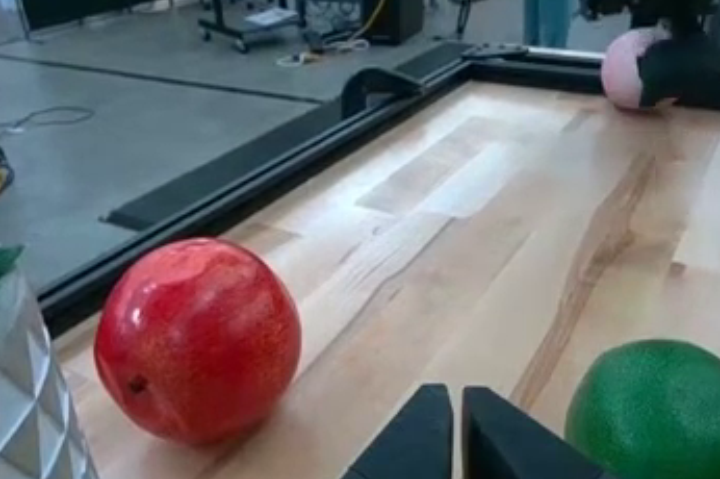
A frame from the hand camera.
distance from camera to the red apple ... 9.8 in
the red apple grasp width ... 3.1 in
